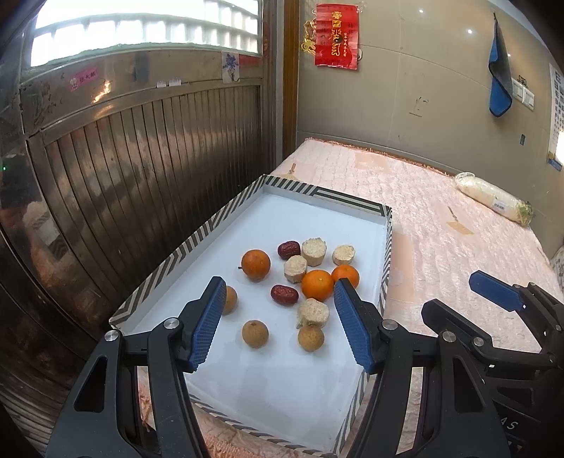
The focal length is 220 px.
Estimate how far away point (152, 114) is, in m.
0.27
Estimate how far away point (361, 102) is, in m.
0.66
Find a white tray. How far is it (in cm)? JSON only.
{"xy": [294, 398], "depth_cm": 14.1}
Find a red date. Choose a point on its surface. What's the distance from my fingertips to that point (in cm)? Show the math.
Where the fingertips would meet: pixel (278, 287), depth ~ 13.1 cm
Red date: pixel (286, 296), depth ~ 20.9 cm
Ahead = object depth - fingertip depth = 20.9 - 13.1 = 7.8 cm
Right of the fingertips ~ 0.8 cm
Down from the fingertips ~ 3.0 cm
Distance = sqrt(ahead**2 + right**2 + down**2) = sqrt(7.8**2 + 0.8**2 + 3.0**2) = 8.4 cm
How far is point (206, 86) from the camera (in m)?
0.36
